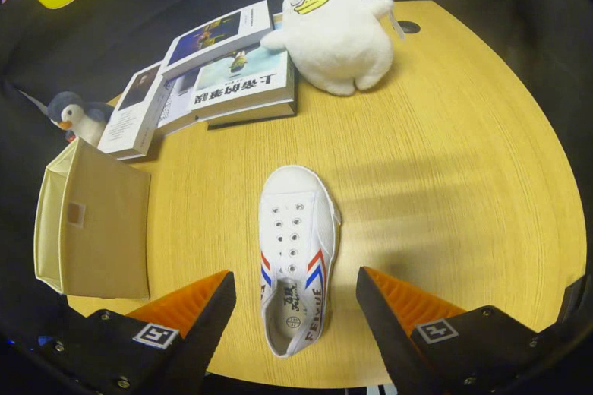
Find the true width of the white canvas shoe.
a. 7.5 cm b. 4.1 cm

a

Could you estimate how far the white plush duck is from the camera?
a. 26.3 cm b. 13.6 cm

a

